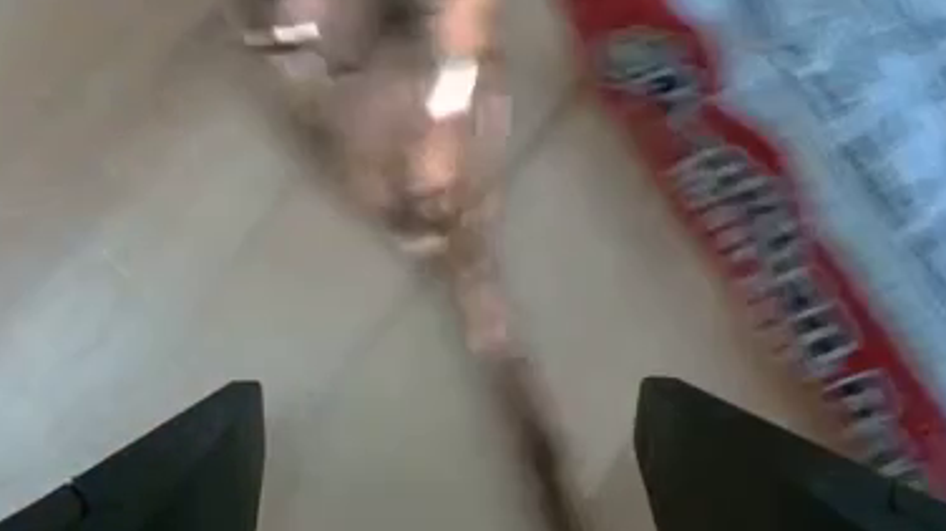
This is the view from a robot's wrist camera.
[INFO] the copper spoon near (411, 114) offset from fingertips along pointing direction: 31 mm
